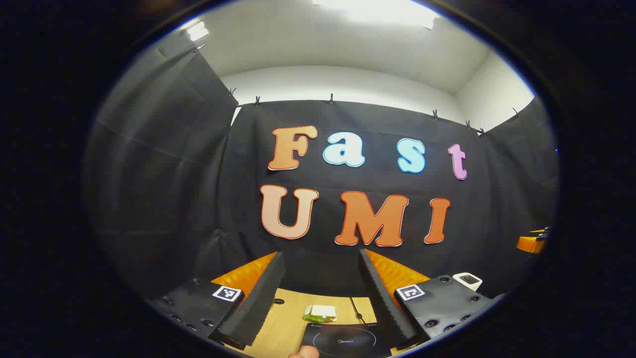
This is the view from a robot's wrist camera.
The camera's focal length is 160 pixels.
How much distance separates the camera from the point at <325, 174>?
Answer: 82.8 cm
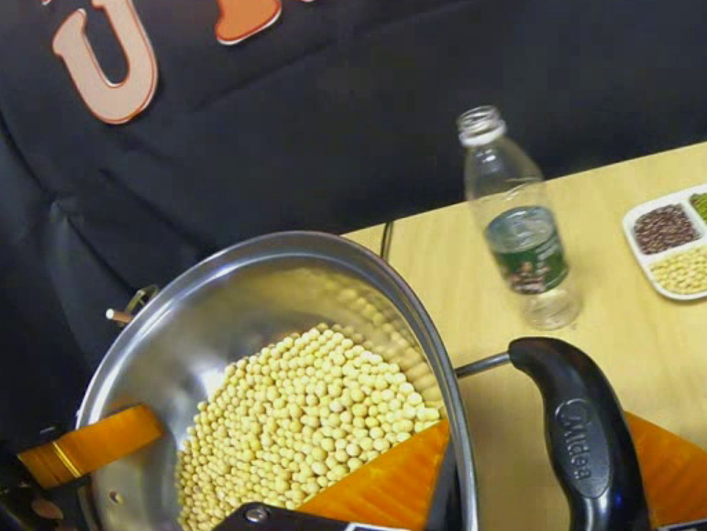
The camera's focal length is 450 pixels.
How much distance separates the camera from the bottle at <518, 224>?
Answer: 29.8 cm
